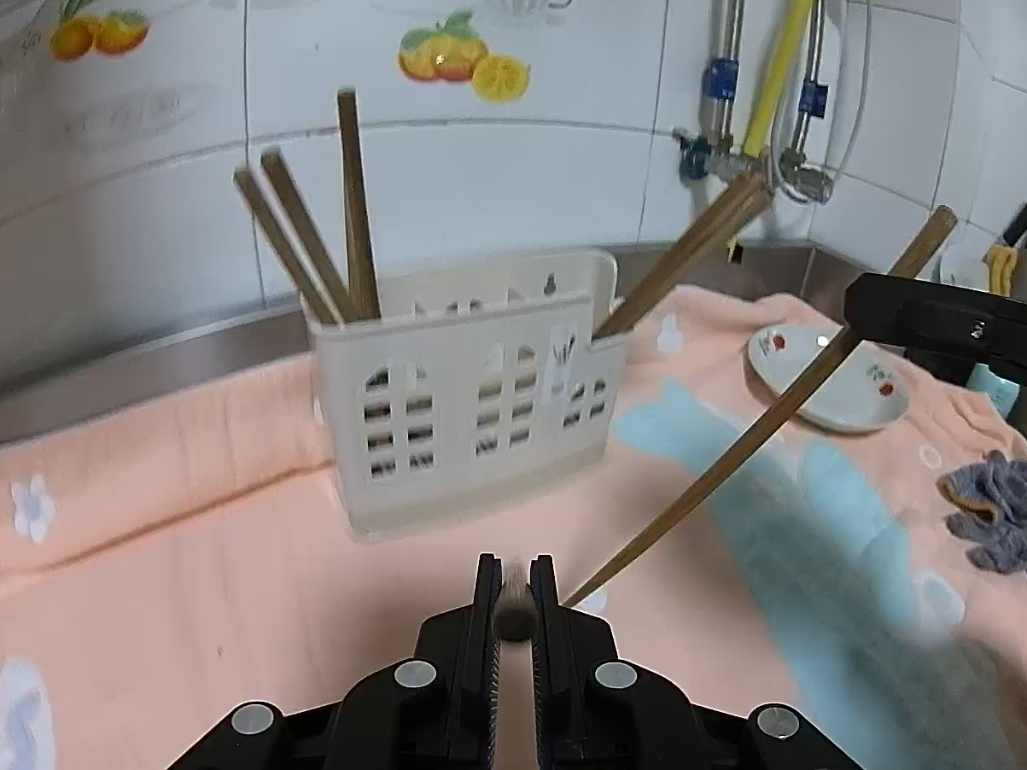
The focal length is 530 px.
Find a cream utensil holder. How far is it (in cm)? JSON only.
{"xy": [469, 407], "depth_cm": 28.4}
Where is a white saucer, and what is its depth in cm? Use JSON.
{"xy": [850, 396], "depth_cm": 46.9}
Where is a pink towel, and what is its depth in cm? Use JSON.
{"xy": [171, 552], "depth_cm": 28.0}
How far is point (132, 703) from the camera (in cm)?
19.7
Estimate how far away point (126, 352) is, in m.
0.258
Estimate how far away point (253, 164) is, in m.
0.263
